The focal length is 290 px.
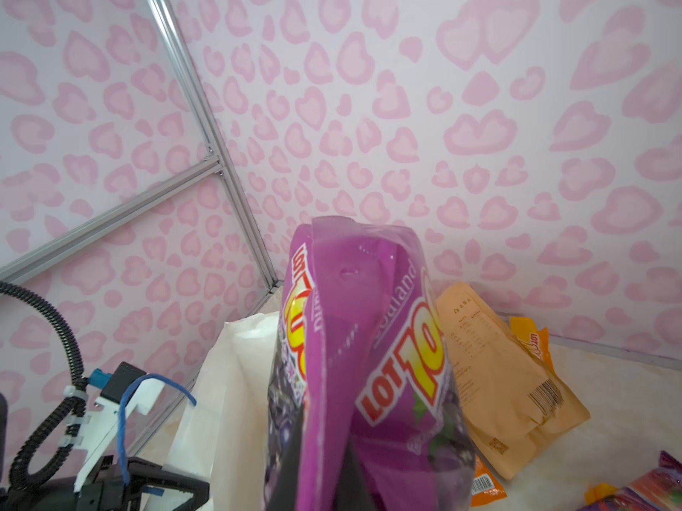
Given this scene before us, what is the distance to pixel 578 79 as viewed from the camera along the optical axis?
403 mm

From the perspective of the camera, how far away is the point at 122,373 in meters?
0.250

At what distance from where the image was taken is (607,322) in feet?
1.806

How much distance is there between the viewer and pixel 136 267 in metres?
0.600

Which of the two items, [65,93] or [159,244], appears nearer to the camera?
[65,93]

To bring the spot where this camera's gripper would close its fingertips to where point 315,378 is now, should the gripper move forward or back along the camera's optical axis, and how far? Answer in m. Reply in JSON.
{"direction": "back", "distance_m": 0.022}

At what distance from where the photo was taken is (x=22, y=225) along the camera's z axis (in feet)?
1.439

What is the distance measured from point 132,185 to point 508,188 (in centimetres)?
73.1

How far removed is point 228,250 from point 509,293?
2.309 ft

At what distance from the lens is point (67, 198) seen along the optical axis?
1.594ft

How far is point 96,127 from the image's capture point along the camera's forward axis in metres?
0.516

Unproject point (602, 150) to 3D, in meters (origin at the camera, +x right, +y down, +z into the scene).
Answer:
(0.359, -0.135, 0.429)

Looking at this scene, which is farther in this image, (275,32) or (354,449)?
(275,32)

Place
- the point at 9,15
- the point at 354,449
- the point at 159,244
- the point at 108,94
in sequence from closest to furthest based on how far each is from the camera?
the point at 354,449
the point at 9,15
the point at 108,94
the point at 159,244

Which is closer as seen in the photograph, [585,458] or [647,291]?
[585,458]

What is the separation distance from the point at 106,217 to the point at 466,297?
69.1cm

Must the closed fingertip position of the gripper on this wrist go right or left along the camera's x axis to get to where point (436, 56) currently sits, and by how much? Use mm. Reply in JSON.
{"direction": "right", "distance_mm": 153}

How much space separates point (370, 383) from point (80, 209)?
2.193ft

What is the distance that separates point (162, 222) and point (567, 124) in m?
0.774

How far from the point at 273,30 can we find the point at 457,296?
58.2 centimetres

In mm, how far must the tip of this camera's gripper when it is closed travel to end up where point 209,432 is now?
285

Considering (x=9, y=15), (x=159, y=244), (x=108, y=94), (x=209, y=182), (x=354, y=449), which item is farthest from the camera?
(x=209, y=182)

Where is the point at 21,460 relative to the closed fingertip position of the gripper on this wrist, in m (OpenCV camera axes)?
(-0.228, 0.091, 0.097)

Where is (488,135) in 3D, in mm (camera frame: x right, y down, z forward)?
(232, -180, 480)

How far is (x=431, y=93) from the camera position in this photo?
48.2 cm

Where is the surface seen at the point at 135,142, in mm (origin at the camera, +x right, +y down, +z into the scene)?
(-440, -227, 577)

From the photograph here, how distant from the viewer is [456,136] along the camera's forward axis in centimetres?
50.0
